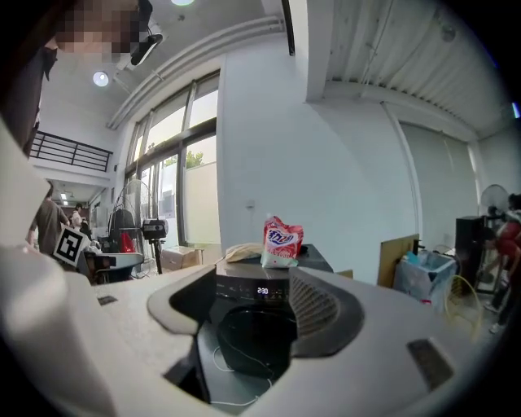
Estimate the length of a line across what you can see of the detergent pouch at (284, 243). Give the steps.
Actual span ≈ 18.6 cm
Edges: (263, 241), (301, 245)
Apparent span = √((301 − 263)² + (245 − 241)²) = 38 px
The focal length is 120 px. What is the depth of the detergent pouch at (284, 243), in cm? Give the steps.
Depth = focal length × actual span / apparent span = 120 × 18.6 / 38 = 58.7 cm
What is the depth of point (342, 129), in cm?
111.7
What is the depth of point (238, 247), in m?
0.790
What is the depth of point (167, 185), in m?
2.111
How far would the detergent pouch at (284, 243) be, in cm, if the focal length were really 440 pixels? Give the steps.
Depth = focal length × actual span / apparent span = 440 × 18.6 / 38 = 215.4 cm
